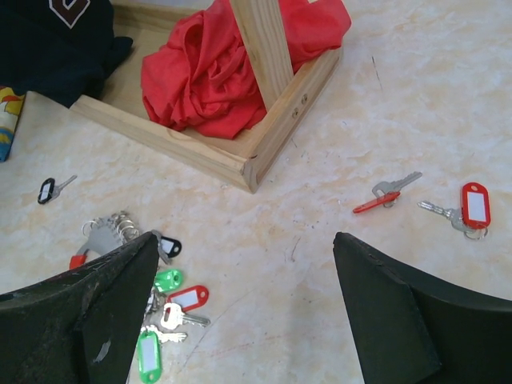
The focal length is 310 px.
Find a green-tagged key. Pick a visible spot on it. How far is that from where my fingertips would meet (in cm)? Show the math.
Where the fingertips would meet: pixel (248, 237), depth ≈ 14.9 cm
Green-tagged key: pixel (168, 280), depth ≈ 34.1 cm
Forward = object depth - fingertip depth = 34.1 - 14.9 = 19.2 cm
Right of the fingertips ≈ -9.2 cm
Down from the fingertips ≈ 7.3 cm
Distance = √(forward² + right² + down²) = √(19.2² + (-9.2)² + 7.3²) = 22.5 cm
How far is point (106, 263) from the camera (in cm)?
10.0
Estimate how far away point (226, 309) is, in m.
0.312
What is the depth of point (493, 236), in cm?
27.7
